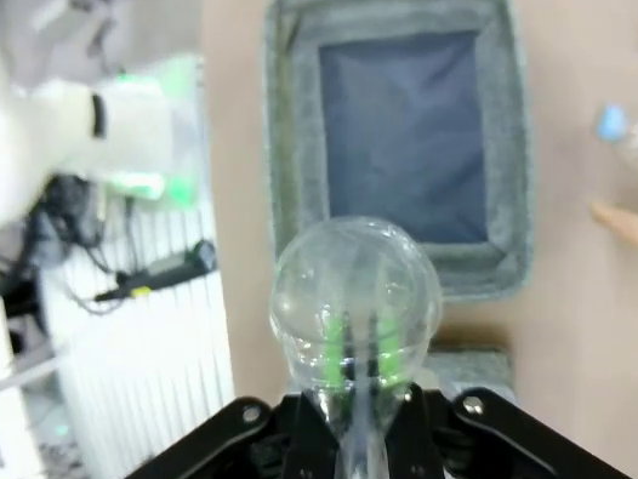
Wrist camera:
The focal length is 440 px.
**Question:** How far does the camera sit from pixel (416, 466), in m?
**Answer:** The depth is 0.080 meters.

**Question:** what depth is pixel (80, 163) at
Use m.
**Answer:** Close to 0.473 meters.

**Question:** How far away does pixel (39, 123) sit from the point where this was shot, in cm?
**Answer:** 37.7 centimeters or so.

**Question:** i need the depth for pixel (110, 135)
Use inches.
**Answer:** 19.6 inches, roughly.

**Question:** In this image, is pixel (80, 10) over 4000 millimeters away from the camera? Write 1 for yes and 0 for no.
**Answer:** 0

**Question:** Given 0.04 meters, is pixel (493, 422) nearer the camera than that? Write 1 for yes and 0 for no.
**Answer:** 0

